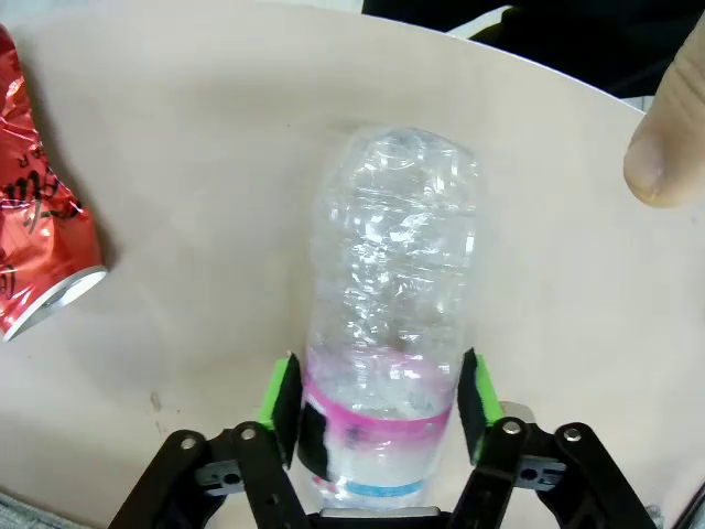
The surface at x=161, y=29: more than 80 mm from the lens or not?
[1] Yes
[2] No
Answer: [1] Yes
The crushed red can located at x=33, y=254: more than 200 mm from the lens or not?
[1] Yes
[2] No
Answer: [2] No
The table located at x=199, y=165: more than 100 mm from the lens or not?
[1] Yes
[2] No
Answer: [1] Yes
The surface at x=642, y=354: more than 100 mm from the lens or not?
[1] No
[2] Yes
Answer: [2] Yes
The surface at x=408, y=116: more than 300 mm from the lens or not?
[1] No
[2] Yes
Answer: [1] No
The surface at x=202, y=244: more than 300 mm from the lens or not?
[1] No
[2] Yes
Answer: [1] No
